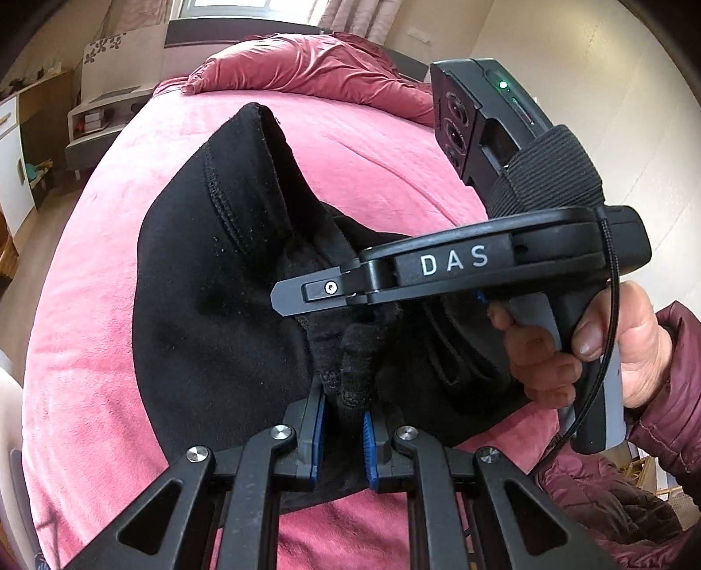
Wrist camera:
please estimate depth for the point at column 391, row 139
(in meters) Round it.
Looks like 0.70m.
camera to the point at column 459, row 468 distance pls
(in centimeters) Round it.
Around 6cm.
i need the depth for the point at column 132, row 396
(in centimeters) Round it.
The depth is 14cm.
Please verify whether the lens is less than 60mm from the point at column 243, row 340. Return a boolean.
False
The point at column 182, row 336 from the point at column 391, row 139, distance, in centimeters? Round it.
Around 75cm.
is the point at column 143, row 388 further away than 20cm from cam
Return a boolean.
False
